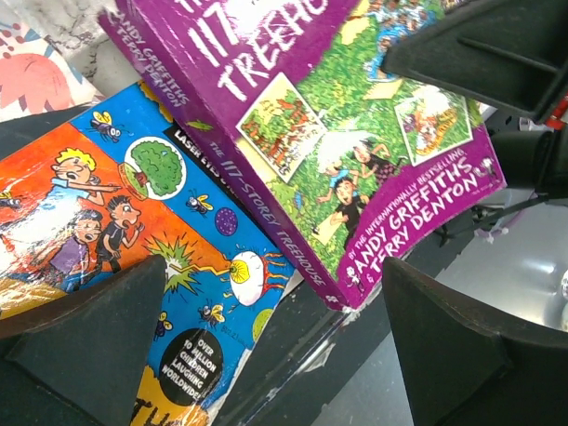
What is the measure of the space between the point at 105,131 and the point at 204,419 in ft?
0.420

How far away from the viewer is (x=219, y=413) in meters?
0.267

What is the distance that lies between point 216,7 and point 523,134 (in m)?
0.344

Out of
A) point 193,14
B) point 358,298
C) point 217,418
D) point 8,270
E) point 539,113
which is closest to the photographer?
point 8,270

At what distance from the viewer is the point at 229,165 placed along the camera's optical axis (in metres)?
0.174

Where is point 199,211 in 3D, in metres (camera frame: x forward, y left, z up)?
(0.173, 0.040, 0.001)

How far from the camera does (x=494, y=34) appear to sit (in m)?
0.173

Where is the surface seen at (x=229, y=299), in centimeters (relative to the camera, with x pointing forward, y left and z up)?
(17.7, 2.7, -4.2)

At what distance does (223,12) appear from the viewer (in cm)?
15.6

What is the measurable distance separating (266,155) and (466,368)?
0.404 ft

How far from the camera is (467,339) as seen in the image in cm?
7.7

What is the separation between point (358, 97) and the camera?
0.193 metres

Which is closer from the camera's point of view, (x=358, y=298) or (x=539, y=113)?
(x=539, y=113)

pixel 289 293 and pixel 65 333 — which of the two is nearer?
pixel 65 333

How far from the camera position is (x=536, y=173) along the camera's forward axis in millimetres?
346

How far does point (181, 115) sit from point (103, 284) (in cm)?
8.5

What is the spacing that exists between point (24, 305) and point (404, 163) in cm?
19.1

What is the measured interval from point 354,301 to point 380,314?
0.519 ft

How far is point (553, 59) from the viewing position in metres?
0.169

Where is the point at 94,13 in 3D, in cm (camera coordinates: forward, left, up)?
(18.3, 9.5, 10.0)

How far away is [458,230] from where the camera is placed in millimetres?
402

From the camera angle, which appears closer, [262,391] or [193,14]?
[193,14]

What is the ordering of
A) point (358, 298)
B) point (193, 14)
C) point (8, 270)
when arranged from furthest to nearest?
point (358, 298) → point (193, 14) → point (8, 270)
